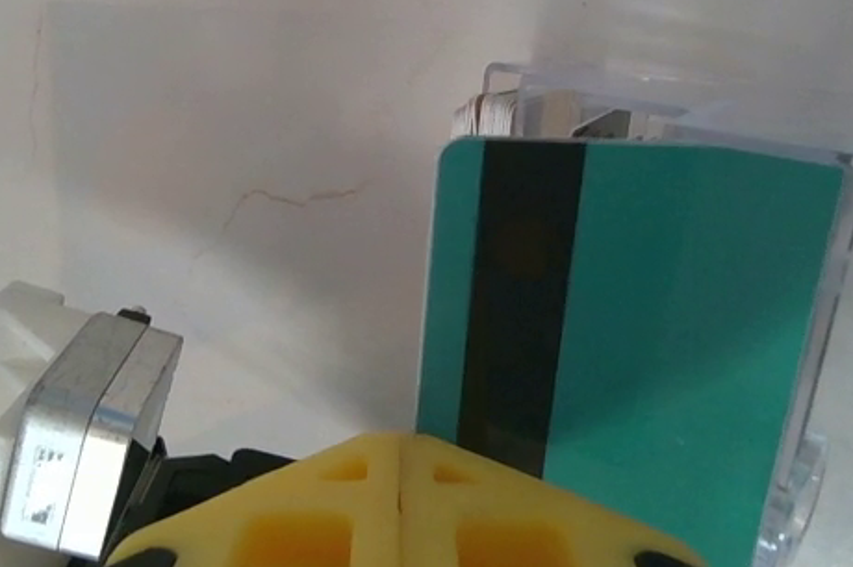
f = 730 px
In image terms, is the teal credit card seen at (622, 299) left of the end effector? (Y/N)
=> N
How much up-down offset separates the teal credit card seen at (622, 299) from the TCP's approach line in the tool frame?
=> Around 2.4 centimeters up, I think.
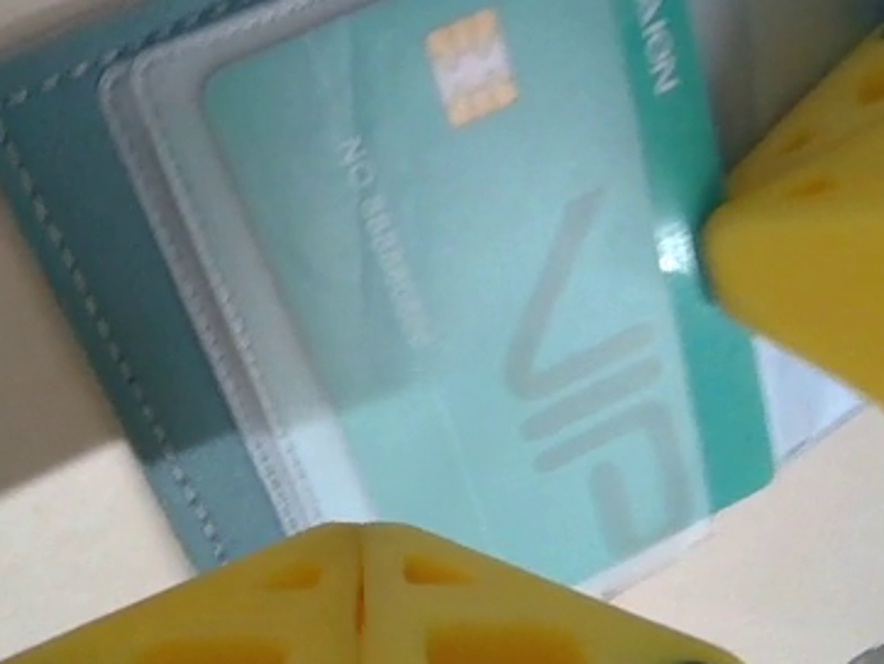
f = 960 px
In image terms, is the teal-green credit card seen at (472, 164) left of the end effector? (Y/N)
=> N
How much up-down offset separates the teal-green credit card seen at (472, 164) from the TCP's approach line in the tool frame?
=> Around 2.7 centimeters up, I think.
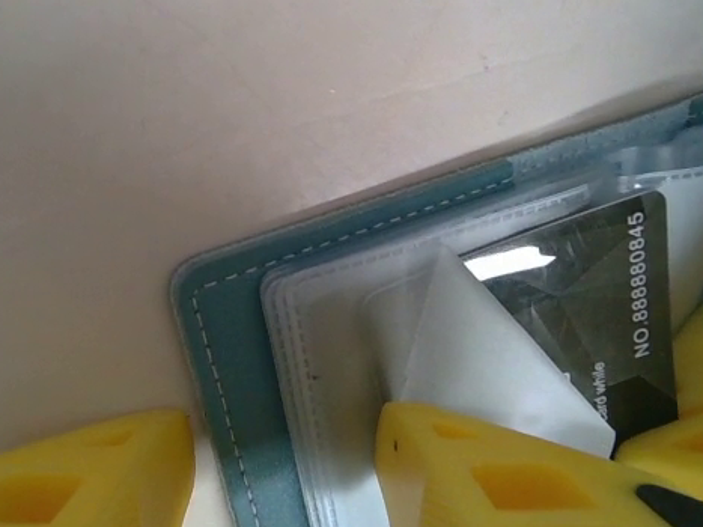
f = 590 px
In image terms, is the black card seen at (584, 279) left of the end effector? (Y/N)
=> N
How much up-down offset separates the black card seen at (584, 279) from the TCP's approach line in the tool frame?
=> Around 1.7 centimeters up, I think.
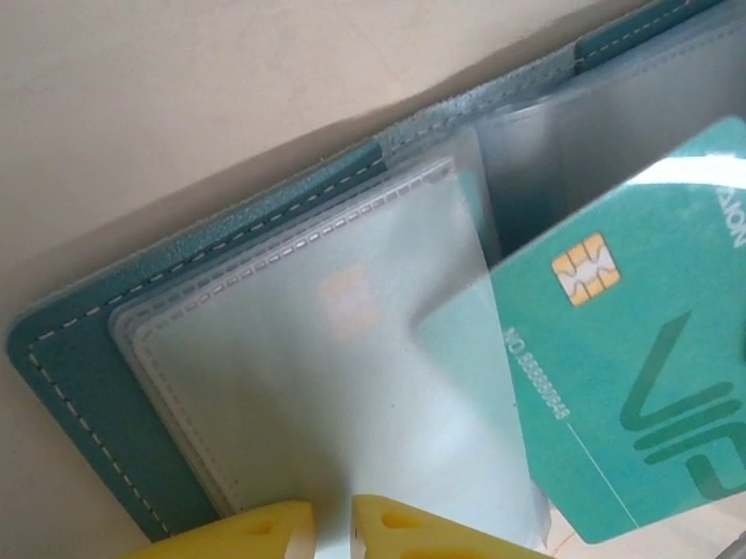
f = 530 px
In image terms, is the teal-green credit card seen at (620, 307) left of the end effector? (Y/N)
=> N
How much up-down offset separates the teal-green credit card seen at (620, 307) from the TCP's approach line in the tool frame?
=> Around 3.6 centimeters up, I think.
